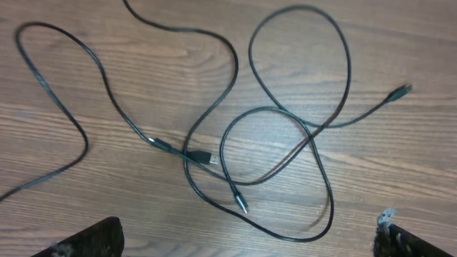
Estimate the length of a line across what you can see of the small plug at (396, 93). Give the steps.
Actual size ≈ 4.8 cm
Endpoints: (385, 99), (411, 86)
Apparent size = √((411 - 385)² + (99 - 86)²) = 29 px
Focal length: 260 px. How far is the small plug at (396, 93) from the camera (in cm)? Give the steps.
Distance = focal length · actual size / apparent size = 260 · 4.8 / 29 = 43.0 cm
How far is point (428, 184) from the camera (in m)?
0.412
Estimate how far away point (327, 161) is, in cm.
39.8
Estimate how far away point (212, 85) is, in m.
0.388
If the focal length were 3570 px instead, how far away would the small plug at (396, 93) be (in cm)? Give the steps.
Distance = focal length · actual size / apparent size = 3570 · 4.8 / 29 = 590.9 cm
